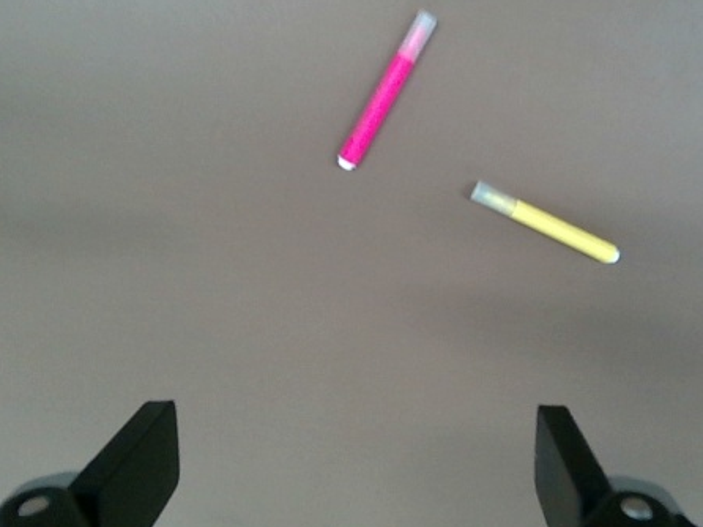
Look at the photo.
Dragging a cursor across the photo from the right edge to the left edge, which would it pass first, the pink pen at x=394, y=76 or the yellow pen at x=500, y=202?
The yellow pen
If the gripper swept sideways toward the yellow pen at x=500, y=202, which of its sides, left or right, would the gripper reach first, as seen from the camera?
Left
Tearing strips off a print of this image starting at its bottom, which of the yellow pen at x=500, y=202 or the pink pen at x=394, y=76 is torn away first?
The yellow pen
